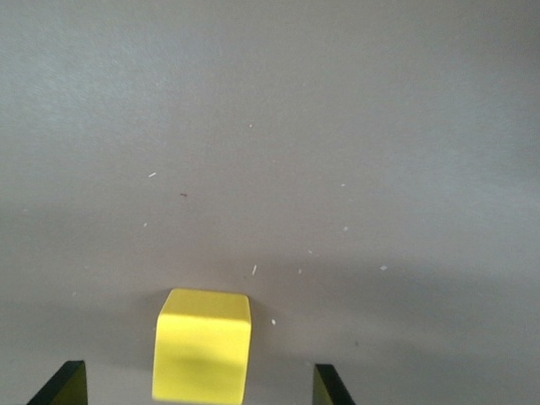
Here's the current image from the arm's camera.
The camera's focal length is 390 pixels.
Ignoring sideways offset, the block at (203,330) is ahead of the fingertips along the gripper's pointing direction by 4 centimetres.
